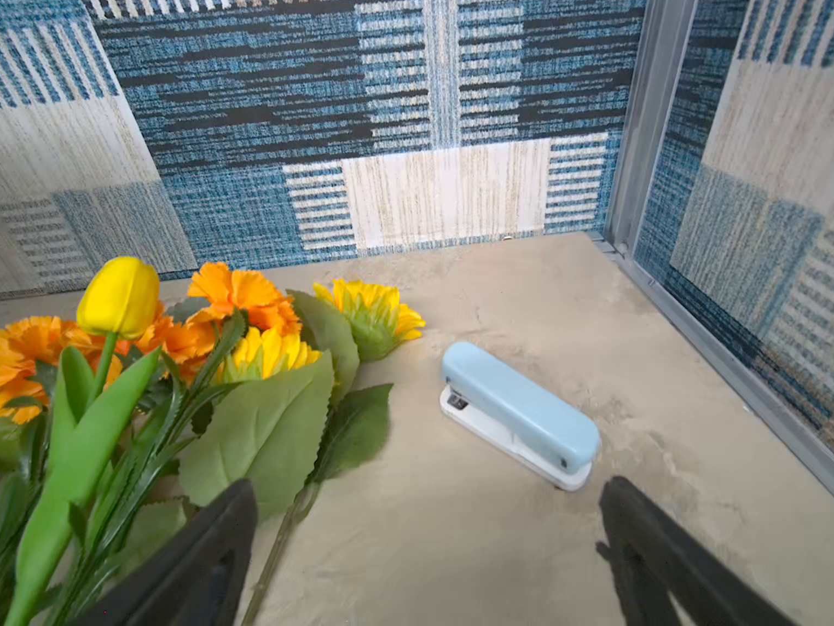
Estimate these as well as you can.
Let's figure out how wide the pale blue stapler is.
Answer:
4.9 cm.
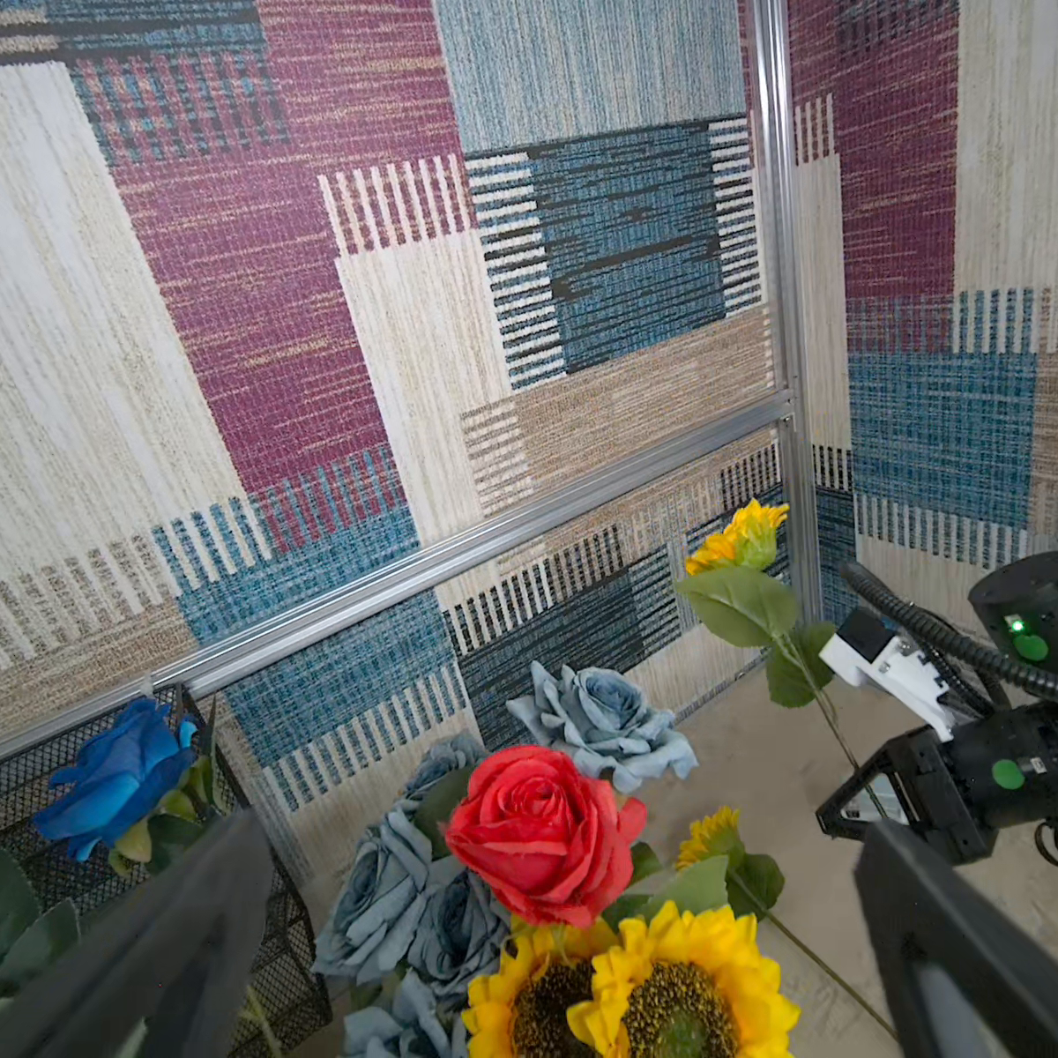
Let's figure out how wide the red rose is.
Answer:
7.7 cm.
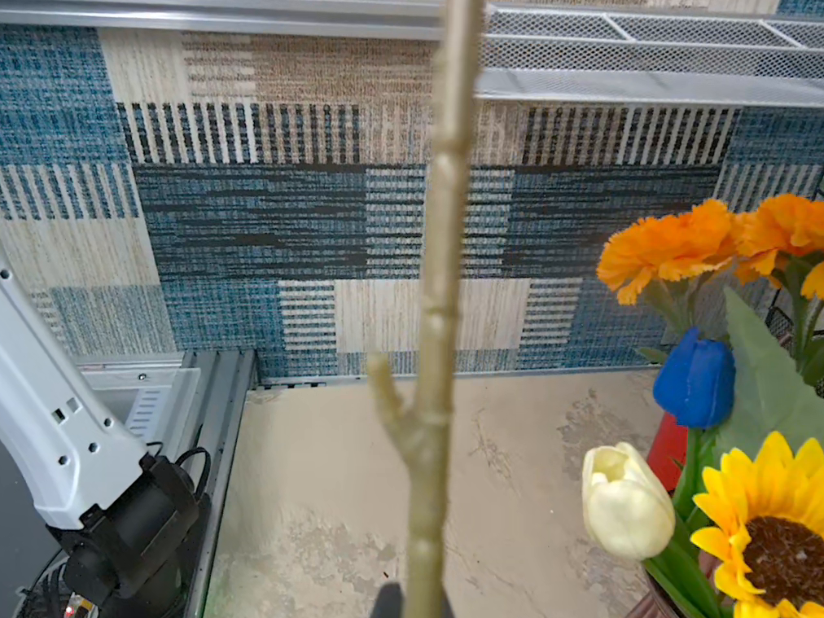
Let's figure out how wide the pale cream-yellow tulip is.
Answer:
3.2 cm.
